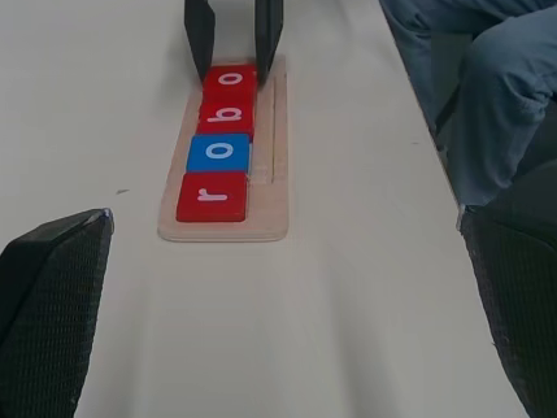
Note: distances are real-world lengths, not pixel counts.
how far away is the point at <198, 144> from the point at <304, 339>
Somewhere around 12.0 centimetres.

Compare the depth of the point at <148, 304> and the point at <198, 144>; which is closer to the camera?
Should be the point at <148, 304>.

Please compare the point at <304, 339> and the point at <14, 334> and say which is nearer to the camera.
The point at <14, 334> is closest.

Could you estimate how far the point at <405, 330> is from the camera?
Roughly 19.4 centimetres from the viewpoint.

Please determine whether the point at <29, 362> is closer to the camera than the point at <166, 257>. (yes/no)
Yes

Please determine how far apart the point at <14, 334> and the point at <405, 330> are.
Approximately 15.6 centimetres.

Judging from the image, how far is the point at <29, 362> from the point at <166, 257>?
roughly 15.6 centimetres

